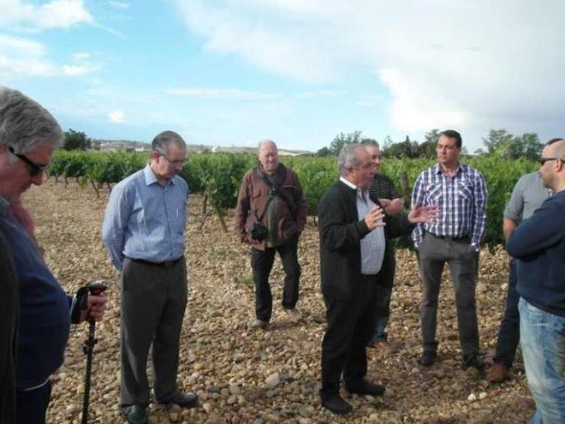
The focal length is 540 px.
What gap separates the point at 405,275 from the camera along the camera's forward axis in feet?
27.2

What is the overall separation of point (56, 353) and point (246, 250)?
877 centimetres

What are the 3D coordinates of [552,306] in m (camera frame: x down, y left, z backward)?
(0.54, -1.54, -2.96)

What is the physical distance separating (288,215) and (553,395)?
3412mm

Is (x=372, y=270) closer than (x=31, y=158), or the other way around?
(x=31, y=158)

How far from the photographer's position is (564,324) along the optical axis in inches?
118

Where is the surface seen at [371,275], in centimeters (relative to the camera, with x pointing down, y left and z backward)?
(47, -67, -397)

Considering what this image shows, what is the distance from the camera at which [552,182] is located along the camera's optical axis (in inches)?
121

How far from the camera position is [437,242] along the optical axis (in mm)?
4712

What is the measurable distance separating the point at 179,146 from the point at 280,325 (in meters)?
2.94

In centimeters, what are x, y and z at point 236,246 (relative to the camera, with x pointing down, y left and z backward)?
(72, 96, -1139)

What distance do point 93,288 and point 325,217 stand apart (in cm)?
171

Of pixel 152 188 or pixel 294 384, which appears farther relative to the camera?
pixel 294 384

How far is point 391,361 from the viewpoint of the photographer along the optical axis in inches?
194

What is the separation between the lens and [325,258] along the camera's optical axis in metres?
3.85

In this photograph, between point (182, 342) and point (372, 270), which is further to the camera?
point (182, 342)

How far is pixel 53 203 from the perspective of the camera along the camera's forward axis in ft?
74.7

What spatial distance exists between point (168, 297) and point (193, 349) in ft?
5.77

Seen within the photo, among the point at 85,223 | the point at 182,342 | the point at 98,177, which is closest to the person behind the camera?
the point at 182,342

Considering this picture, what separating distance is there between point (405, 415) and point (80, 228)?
12.6 meters

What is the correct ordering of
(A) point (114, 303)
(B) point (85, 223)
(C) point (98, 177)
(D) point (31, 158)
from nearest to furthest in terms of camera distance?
(D) point (31, 158), (A) point (114, 303), (B) point (85, 223), (C) point (98, 177)

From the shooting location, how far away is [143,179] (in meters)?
3.81

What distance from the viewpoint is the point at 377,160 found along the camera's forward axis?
16.4 ft
